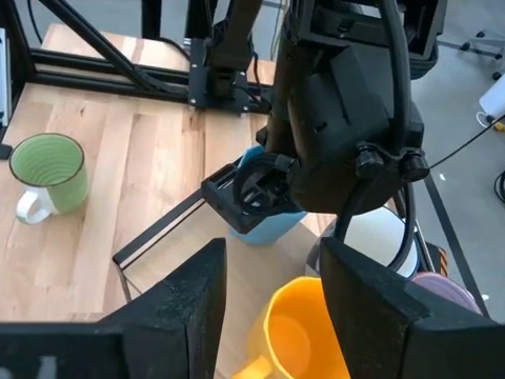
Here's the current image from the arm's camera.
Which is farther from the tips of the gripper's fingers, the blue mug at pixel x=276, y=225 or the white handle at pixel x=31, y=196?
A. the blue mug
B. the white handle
B
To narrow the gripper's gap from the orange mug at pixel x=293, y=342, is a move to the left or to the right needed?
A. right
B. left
A
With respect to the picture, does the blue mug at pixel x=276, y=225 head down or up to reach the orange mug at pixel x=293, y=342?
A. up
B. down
B
